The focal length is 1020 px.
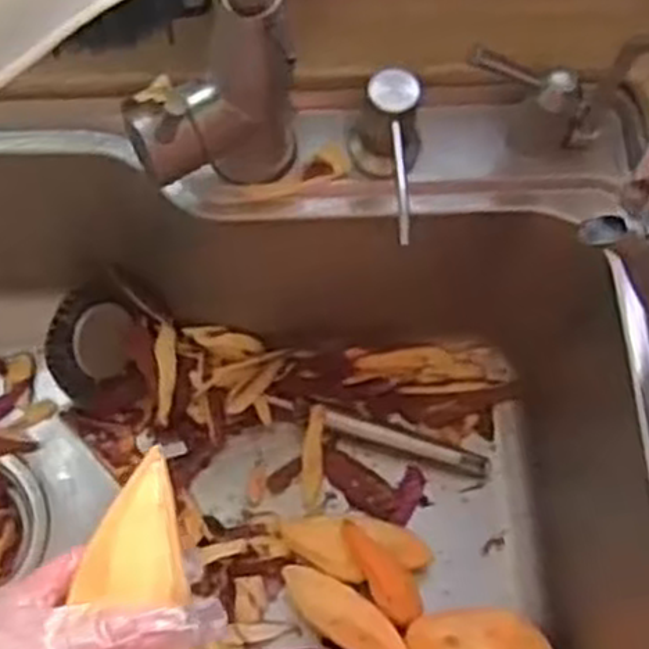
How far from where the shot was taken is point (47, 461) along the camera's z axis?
764 millimetres

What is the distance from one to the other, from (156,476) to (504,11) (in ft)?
1.310

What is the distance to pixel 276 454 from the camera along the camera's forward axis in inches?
30.41

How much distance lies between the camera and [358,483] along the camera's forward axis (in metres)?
0.760

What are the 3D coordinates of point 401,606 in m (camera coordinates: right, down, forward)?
(0.053, 0.194, 0.699)

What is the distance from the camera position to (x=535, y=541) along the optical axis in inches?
28.85

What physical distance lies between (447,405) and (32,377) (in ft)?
1.048

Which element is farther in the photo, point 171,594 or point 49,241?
point 49,241

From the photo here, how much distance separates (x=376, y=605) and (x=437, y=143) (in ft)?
1.011

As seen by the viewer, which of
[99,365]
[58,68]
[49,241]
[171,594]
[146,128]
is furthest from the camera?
[49,241]

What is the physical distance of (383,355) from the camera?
79.2 centimetres

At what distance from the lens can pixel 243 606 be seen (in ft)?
2.374

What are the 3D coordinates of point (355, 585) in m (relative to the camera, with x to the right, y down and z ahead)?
(0.022, 0.180, 0.699)

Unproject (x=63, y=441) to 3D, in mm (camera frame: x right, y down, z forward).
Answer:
(-199, 89, 766)

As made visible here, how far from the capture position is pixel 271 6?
49.6cm

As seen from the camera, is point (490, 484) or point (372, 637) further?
point (490, 484)

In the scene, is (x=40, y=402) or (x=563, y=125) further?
(x=40, y=402)

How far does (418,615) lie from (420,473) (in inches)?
4.53

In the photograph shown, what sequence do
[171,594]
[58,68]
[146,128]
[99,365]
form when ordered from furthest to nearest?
[99,365] → [58,68] → [146,128] → [171,594]

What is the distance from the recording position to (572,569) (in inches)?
27.67

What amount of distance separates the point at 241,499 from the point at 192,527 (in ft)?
0.149

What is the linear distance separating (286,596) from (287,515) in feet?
0.197

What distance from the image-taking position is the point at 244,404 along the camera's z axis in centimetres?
76.1
